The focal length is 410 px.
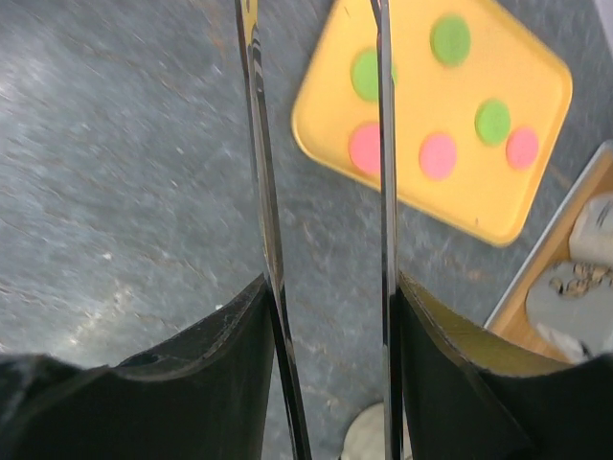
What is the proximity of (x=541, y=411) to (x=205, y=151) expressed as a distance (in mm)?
323

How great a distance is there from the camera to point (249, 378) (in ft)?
0.322

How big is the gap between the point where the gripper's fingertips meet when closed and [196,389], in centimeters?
9.0

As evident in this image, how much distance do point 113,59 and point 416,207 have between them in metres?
0.285

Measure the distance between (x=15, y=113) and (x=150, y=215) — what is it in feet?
0.349

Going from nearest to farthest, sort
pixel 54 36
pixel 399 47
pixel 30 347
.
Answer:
pixel 54 36
pixel 30 347
pixel 399 47

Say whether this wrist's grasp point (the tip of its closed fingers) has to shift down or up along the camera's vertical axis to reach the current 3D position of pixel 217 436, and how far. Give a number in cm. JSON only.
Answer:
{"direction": "down", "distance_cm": 1.9}

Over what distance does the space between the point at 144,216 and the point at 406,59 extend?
0.272m

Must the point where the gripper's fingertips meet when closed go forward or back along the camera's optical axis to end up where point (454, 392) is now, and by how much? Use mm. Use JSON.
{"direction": "back", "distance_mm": 83}

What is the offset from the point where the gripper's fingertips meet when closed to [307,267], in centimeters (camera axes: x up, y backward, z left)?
(-1.7, -23.9, 0.8)

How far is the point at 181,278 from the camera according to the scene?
0.347 m

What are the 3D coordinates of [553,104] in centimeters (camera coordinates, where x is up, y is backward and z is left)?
(14.7, -46.2, -29.1)

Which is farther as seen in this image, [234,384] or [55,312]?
[55,312]

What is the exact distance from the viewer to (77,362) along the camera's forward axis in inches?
12.96

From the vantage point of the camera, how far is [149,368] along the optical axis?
6.9 cm

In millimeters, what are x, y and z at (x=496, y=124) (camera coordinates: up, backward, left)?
(115, -432, -207)

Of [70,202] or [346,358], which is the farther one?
[346,358]

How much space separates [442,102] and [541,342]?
0.338 meters

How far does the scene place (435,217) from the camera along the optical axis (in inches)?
17.04

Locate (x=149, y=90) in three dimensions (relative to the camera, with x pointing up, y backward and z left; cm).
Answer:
(10.3, -31.5, 11.5)

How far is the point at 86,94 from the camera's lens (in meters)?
0.301

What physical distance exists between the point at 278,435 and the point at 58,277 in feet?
0.803

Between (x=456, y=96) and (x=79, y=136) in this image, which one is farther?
(x=456, y=96)

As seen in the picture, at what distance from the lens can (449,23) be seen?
1.281ft

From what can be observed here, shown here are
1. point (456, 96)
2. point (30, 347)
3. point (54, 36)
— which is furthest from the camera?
point (456, 96)

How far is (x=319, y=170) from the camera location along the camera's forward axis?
14.76 inches

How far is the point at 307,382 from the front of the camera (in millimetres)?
409
